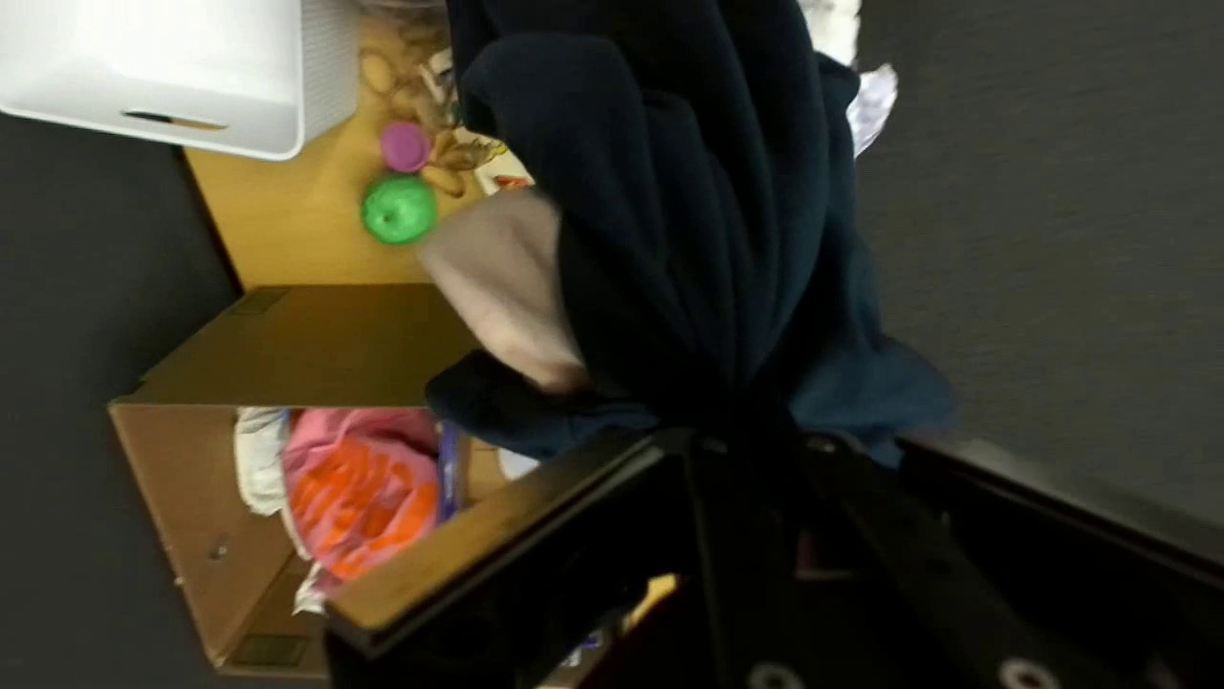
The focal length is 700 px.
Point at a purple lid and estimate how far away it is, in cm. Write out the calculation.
Location: (405, 142)
Edge pixels: (405, 122), (405, 172)
Span in the image = 172 - 122 = 50 px
Real span ≈ 4.8 cm
Distance from the camera = focal length * real span / span in the image = 700 * 4.8 / 50 = 67.2 cm
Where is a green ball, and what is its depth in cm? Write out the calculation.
Location: (402, 202)
Edge pixels: (361, 209), (436, 209)
Span in the image = 436 - 361 = 75 px
Real span ≈ 7.5 cm
Distance from the camera = focal length * real span / span in the image = 700 * 7.5 / 75 = 70.0 cm
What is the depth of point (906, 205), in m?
1.551
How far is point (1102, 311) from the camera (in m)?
1.632
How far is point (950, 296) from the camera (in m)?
1.637
